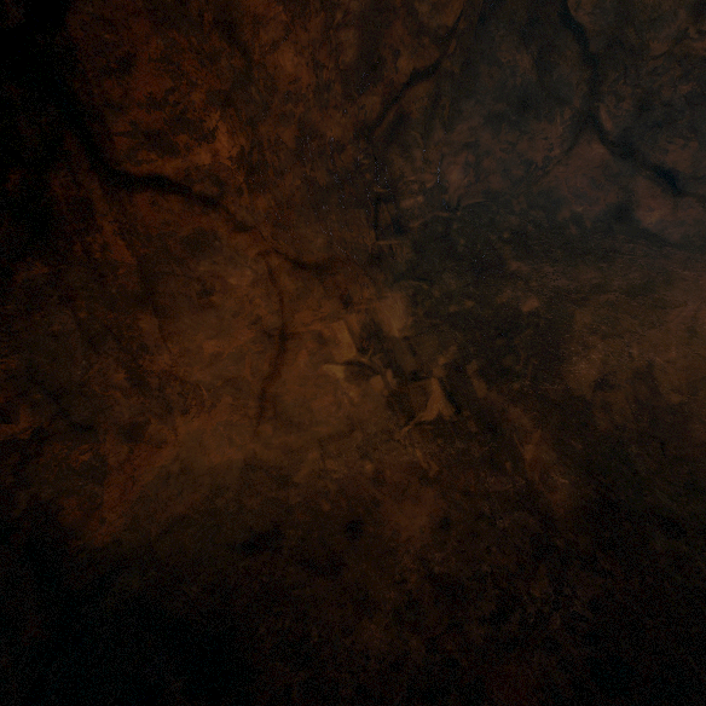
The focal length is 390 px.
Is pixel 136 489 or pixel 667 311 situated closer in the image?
pixel 136 489

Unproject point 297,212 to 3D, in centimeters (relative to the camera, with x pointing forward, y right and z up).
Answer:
(315, -44, 115)

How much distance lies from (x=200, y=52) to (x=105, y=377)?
187 centimetres

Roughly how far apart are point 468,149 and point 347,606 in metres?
6.56

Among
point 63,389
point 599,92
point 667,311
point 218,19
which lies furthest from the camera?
point 599,92

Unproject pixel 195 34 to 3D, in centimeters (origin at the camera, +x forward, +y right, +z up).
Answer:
(208, -84, 171)

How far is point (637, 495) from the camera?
2.43 meters

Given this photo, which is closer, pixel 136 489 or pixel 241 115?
pixel 136 489

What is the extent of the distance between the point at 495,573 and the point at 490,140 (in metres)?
6.42

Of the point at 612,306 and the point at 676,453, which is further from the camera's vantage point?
the point at 612,306

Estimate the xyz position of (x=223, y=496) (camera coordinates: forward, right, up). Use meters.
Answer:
(2.66, -0.88, -0.97)

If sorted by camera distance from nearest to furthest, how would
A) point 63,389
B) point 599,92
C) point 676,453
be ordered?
point 63,389 < point 676,453 < point 599,92

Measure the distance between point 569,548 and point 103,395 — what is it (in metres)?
2.82

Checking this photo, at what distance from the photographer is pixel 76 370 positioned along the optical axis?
214 cm

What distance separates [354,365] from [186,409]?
1202mm

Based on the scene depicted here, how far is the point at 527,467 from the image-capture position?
8.55 ft

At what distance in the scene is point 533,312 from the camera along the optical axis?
4073 mm

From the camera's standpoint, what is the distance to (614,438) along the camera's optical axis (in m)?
2.78

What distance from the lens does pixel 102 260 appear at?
216 cm

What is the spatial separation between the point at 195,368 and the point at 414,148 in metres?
4.01

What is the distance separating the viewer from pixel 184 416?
8.44 feet

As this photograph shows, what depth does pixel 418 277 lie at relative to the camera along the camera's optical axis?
15.9 ft

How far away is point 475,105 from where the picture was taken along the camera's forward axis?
588 centimetres
